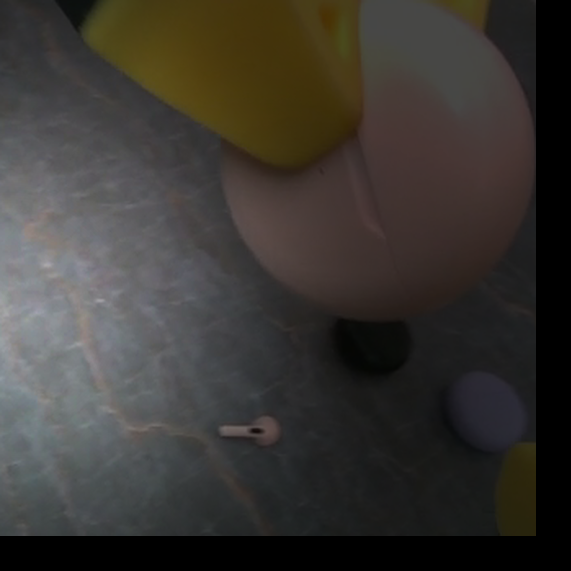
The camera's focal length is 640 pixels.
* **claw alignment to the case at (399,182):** 0.03 metres right / 0.04 metres up
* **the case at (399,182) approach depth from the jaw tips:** 0.01 metres
